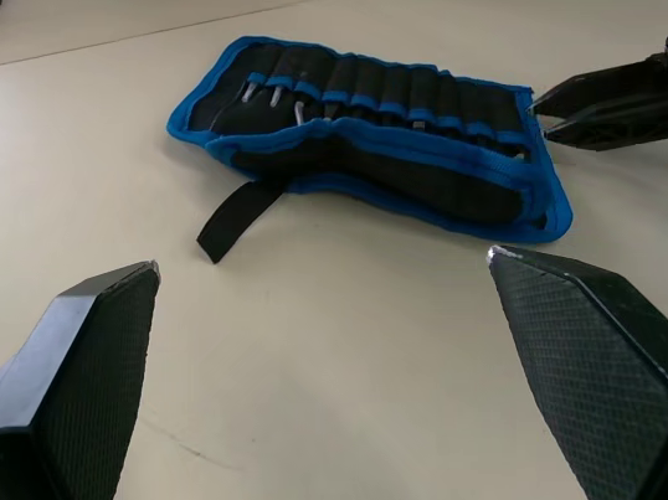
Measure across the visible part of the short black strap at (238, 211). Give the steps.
Real size ≈ 1.5 cm
Edges: (226, 200), (250, 223)
Size in the image = √((250 - 226)² + (223 - 200)²) = 33 px
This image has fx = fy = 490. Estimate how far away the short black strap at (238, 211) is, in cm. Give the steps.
Depth = focal length × real size / size in the image = 490 × 1.5 / 33 = 22.3 cm
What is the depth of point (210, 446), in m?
0.154
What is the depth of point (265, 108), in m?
0.259
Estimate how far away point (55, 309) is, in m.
0.073
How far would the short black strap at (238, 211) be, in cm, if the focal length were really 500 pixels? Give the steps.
Depth = focal length × real size / size in the image = 500 × 1.5 / 33 = 22.7 cm
